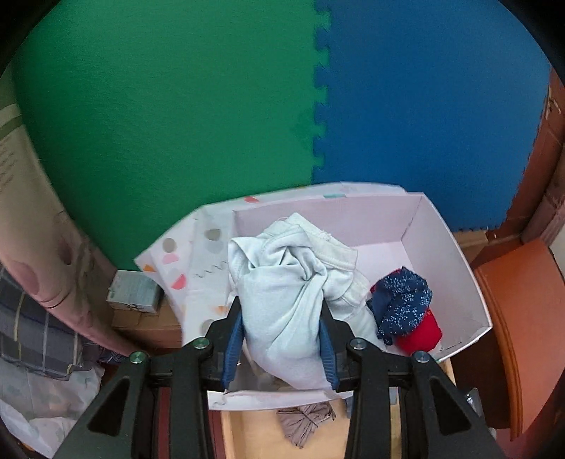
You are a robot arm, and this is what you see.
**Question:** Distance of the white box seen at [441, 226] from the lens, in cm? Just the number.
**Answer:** 25.6

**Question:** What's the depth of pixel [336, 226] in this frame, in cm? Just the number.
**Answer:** 33.4

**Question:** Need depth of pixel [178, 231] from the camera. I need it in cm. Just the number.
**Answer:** 42.6

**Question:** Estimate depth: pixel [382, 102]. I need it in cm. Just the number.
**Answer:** 34.0

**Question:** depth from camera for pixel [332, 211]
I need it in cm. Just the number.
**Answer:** 31.1

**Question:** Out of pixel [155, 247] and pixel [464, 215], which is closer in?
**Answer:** pixel [155, 247]

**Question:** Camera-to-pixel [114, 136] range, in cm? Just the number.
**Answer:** 31.6

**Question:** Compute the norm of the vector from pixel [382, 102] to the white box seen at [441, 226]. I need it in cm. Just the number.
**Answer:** 27.8

